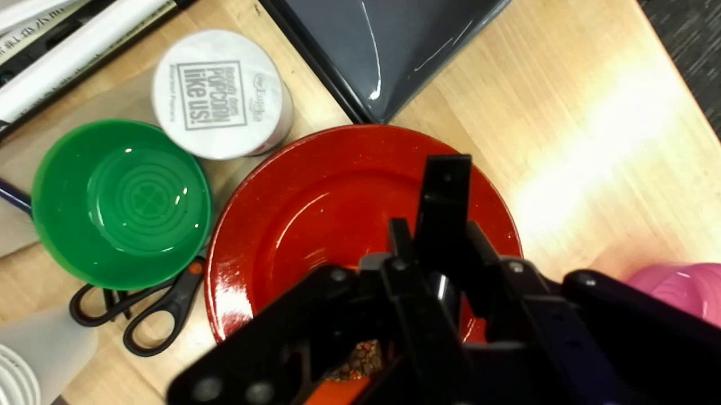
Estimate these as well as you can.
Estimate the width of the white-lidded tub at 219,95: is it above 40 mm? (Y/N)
Y
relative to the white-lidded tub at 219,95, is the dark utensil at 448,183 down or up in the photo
down
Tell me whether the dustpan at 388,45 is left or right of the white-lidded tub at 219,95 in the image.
right
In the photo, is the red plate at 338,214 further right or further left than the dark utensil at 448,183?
left
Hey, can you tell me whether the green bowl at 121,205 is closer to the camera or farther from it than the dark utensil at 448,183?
farther
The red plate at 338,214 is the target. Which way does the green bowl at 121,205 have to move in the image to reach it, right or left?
right
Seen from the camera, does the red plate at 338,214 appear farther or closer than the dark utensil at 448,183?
farther
